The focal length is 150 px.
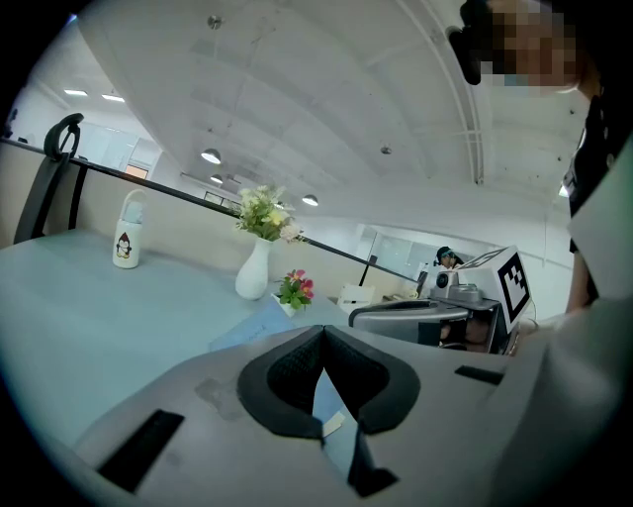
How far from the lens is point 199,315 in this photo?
0.269m

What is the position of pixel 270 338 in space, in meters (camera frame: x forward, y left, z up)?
(0.083, 0.030, -0.053)

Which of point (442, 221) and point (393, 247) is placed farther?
point (393, 247)

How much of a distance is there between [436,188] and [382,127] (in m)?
1.864

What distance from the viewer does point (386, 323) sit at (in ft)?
0.373

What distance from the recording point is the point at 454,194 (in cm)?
250.7

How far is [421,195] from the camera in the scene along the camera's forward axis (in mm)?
3062

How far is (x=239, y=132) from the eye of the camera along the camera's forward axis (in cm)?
315.8

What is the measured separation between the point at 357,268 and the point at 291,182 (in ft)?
16.845

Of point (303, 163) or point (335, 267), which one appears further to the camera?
point (303, 163)

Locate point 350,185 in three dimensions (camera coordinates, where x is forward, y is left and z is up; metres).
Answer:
(4.698, -1.037, 2.250)

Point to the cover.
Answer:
(259,324)

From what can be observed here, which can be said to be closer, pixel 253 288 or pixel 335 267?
pixel 253 288

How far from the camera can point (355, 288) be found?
93.1 centimetres

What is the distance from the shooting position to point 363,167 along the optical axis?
12.427 ft

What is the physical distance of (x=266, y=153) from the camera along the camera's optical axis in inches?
162.14

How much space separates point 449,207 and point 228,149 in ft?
20.116

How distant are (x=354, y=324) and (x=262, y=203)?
0.385 m
